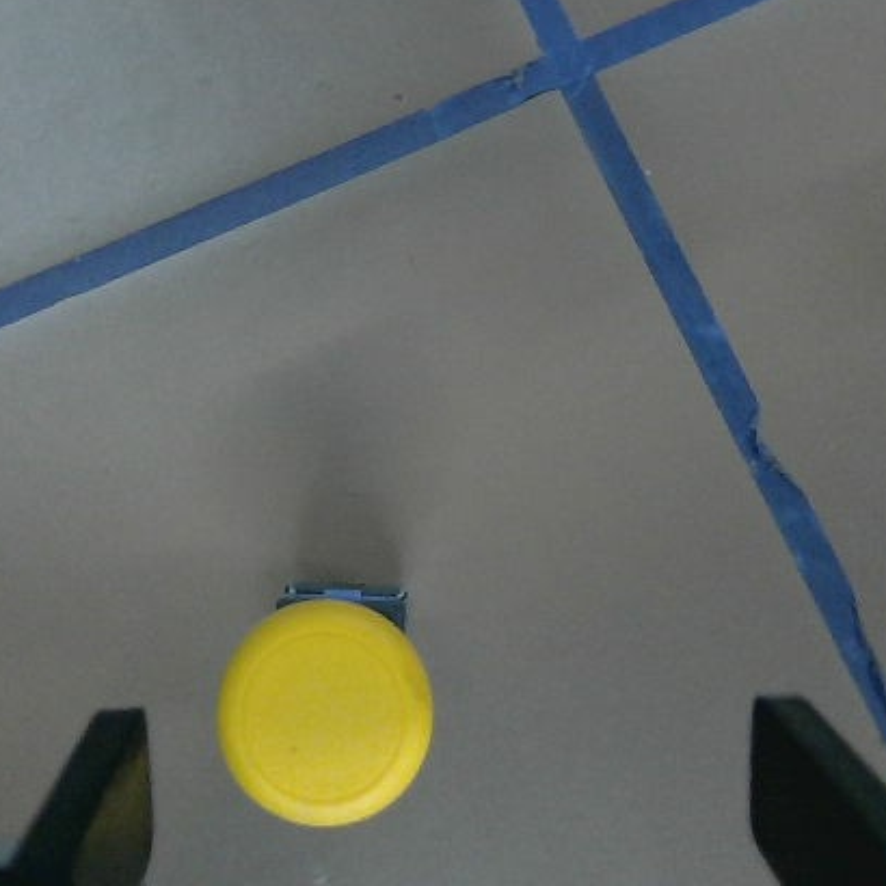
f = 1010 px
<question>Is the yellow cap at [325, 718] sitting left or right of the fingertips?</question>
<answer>left</answer>
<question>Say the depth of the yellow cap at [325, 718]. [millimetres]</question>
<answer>181 millimeters</answer>
